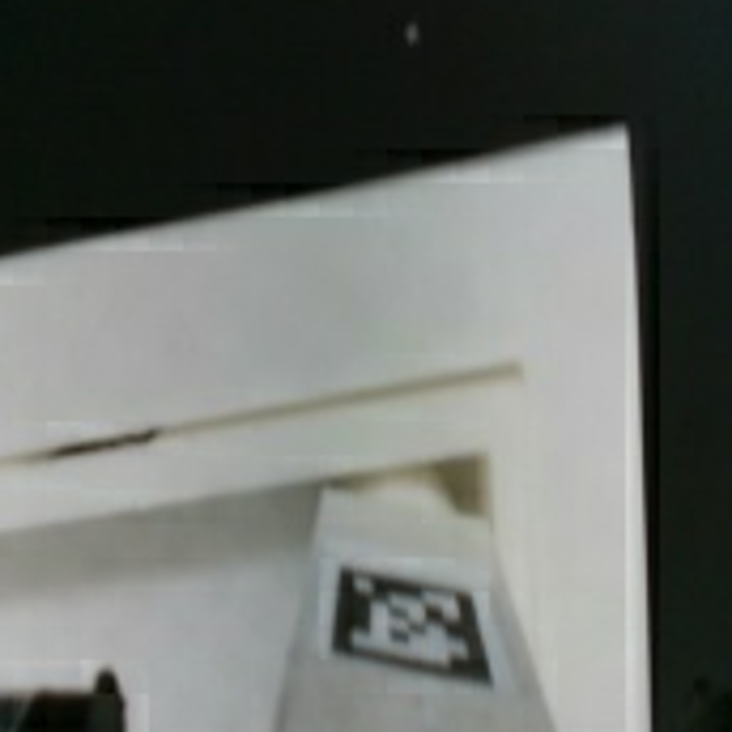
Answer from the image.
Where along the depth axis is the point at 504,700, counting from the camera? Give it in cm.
about 7.8 centimetres
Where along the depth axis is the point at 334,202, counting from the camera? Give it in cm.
about 11.8 centimetres
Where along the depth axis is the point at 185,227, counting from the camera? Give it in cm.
about 11.9 centimetres
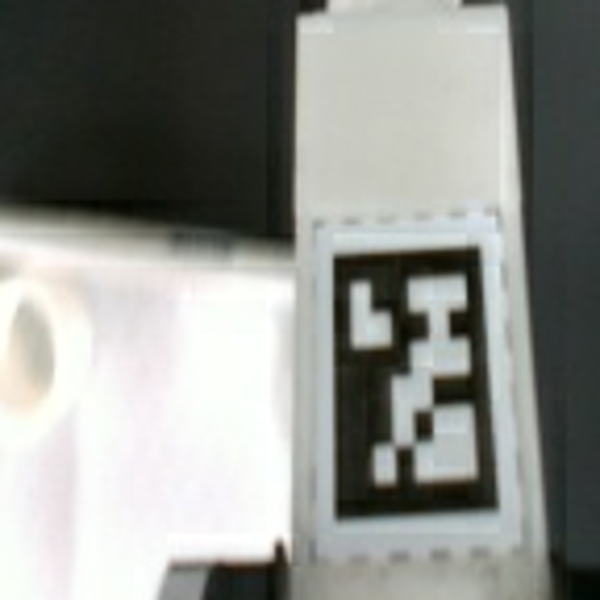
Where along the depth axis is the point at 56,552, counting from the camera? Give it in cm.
about 26.8 centimetres
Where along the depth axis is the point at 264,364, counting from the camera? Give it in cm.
about 25.5 centimetres
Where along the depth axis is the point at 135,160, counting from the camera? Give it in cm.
about 25.5 centimetres
